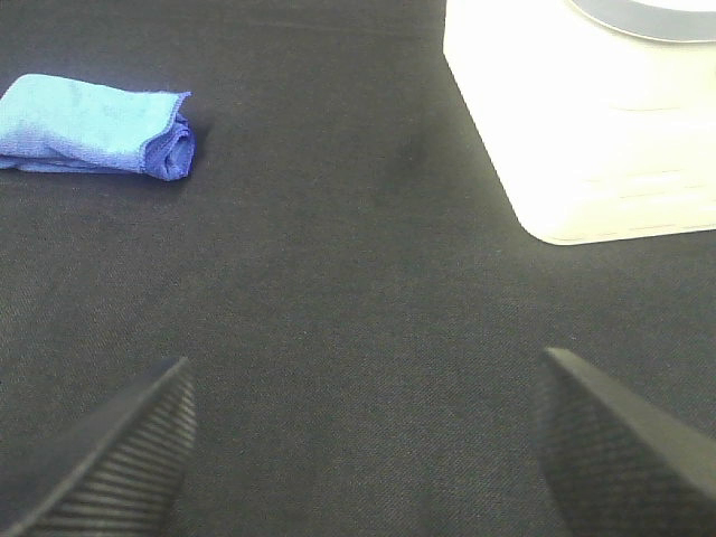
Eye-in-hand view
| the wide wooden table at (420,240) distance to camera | Can't see any wide wooden table |
